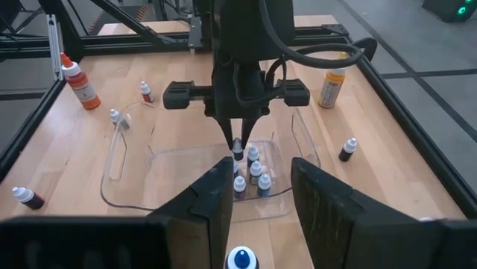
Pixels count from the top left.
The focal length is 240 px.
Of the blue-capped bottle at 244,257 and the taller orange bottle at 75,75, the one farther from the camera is the taller orange bottle.
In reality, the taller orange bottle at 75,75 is 3.3 centimetres wide.
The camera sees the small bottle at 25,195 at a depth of 33.9 centimetres.
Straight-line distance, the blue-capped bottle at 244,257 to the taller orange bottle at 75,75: 44.2 centimetres.
